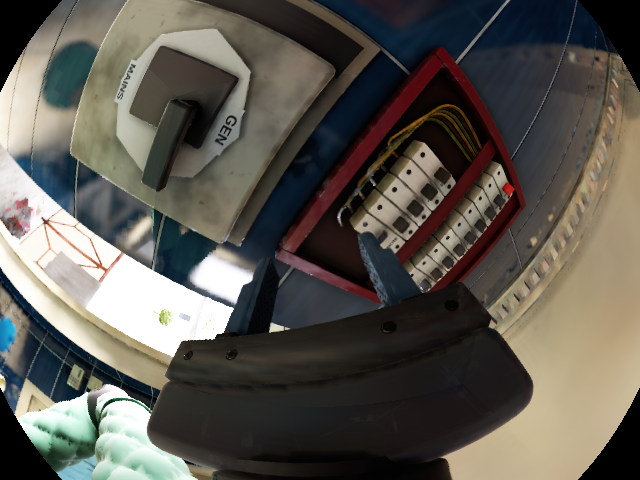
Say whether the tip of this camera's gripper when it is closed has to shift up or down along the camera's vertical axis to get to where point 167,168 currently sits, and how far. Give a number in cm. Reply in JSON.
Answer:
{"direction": "up", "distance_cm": 7.5}

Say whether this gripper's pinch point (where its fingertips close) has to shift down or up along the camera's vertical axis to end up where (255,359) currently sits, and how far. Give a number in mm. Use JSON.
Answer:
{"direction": "down", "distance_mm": 24}

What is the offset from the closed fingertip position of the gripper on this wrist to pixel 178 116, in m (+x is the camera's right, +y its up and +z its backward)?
(-0.110, 0.110, 0.030)

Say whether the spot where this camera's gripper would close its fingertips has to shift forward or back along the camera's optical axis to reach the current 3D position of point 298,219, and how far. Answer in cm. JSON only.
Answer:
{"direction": "forward", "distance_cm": 10.3}

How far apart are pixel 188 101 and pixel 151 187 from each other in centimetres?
8.3

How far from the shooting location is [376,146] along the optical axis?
0.207m

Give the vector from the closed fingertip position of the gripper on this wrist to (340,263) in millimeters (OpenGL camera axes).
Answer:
(32, -22, -155)

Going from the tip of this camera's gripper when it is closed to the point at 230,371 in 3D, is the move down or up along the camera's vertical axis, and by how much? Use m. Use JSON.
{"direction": "down", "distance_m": 0.028}

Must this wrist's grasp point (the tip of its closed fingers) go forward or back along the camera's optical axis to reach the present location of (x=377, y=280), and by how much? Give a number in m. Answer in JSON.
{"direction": "back", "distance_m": 0.053}

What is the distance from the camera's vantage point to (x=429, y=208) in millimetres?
256

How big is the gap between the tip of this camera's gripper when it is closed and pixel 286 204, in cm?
12.1

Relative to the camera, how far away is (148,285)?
640.2 centimetres

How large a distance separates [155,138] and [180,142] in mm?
24

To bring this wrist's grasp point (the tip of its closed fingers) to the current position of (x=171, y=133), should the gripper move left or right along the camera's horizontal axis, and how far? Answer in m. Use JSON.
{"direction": "left", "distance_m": 0.118}

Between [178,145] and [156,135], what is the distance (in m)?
0.023

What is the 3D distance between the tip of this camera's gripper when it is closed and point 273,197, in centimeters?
12.4

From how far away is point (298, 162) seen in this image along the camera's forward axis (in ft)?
0.744

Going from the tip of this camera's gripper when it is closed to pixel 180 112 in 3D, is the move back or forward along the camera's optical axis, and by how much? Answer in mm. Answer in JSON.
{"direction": "back", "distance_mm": 32}

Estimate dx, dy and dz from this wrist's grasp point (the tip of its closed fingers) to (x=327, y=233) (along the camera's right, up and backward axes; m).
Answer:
(0.012, 0.021, -0.125)

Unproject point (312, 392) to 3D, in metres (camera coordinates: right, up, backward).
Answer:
(-0.002, -0.037, -0.042)
